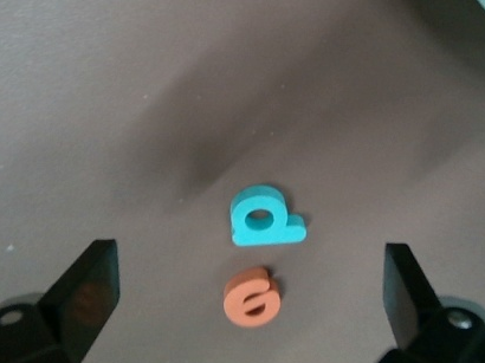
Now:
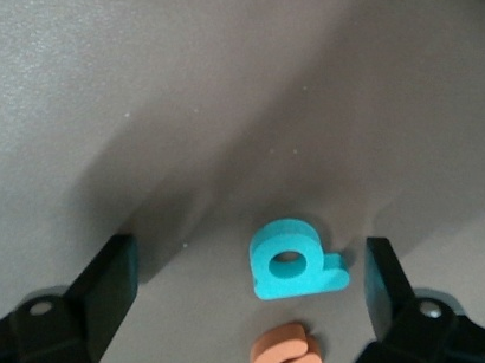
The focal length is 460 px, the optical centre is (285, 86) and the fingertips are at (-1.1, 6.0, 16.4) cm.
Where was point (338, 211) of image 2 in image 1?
[301, 182]
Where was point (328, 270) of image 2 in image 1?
[290, 226]
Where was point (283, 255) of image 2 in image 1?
[256, 212]
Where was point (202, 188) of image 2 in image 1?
[198, 158]
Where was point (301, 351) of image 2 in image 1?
[264, 288]
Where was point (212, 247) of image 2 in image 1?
[201, 202]
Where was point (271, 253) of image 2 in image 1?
[247, 210]
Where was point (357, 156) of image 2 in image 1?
[319, 141]
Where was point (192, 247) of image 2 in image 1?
[185, 202]
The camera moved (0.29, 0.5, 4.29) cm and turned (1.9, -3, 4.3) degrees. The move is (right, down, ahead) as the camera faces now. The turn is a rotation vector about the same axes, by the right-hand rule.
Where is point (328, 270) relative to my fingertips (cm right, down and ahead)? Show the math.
Same point in image 1: (290, 226)
Lens distortion: small
Corrected for the turn = (290, 226) rotated by (-1.9, 3, -4.3) degrees = (325, 242)
Shift in y = 242 - 270 = -28 px
Pixels from centre = 242 - 86 = 156 px
Depth = (focal length * move down - pixels from centre * move ahead) / shift = (460 * 0.5 - 156 * 4.29) / (-28) = (230 - 669.24) / (-28) = -439.24 / (-28) = 15.7 cm
Right of the camera = (x - centre x) * depth / focal length = (328 - 285) * 15.7 / 460 = 1.5 cm
Down from the camera = (y - centre y) * depth / focal length = (270 - 86) * 15.7 / 460 = 6.3 cm
Offset = (right, down, depth) - fingertips = (1.5, 6.3, 15.7) - (-1.1, 6.0, 16.4) = (2.6, 0.3, -0.7) cm
Would closing now pinch that exact spot? maybe
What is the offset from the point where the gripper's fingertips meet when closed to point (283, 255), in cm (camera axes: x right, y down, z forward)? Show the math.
Same point in image 1: (256, 212)
Lens distortion: small
Corrected for the turn = (256, 212) rotated by (-1.9, 3, -4.3) degrees = (290, 229)
Shift in y = 229 - 255 = -26 px
Pixels from centre = 229 - 86 = 143 px
Depth = (focal length * move down - pixels from centre * move ahead) / shift = (460 * 0.5 - 143 * 4.29) / (-26) = (230 - 613.47) / (-26) = -383.47 / (-26) = 14.7 cm
Right of the camera = (x - centre x) * depth / focal length = (283 - 285) * 14.7 / 460 = -0.1 cm
Down from the camera = (y - centre y) * depth / focal length = (255 - 86) * 14.7 / 460 = 5.4 cm
Offset = (right, down, depth) - fingertips = (-0.1, 5.4, 14.7) - (-1.1, 6.0, 16.4) = (1.0, -0.6, -1.7) cm
Would closing now pinch that exact spot? yes
